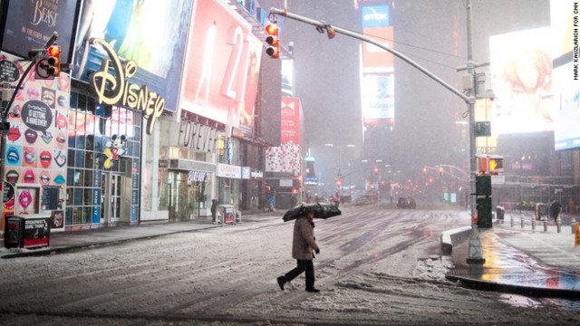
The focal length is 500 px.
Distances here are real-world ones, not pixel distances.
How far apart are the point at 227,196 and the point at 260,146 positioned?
59.3 feet

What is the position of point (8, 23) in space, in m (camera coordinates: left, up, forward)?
(11.76, 5.85, 20.86)

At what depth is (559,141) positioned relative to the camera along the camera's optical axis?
33000 mm

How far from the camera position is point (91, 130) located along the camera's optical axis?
2905cm

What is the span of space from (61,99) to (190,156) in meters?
17.6

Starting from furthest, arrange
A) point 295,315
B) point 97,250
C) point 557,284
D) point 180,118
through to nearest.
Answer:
point 180,118, point 97,250, point 557,284, point 295,315

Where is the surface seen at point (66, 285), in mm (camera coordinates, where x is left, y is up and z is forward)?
(4765, -2619, 10648)

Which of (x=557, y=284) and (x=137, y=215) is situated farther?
(x=137, y=215)

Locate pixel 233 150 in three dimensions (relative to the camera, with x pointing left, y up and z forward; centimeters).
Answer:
(640, 138, 5644)

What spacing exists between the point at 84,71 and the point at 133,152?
291 inches

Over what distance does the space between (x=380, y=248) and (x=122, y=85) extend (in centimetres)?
1843

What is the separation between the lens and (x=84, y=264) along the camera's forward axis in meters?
14.2

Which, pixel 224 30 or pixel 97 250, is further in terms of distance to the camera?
pixel 224 30

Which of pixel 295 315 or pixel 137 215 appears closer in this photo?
pixel 295 315

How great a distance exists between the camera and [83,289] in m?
10.2

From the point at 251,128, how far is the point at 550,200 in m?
38.5

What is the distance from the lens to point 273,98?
231ft

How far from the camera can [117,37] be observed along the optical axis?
29.0m

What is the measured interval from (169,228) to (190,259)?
14.9 m

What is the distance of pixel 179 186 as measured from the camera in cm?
4028

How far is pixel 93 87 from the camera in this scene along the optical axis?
88.1 ft

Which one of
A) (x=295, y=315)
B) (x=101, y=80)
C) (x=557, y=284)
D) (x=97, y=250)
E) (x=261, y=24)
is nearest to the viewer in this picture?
(x=295, y=315)

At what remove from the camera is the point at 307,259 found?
9906mm
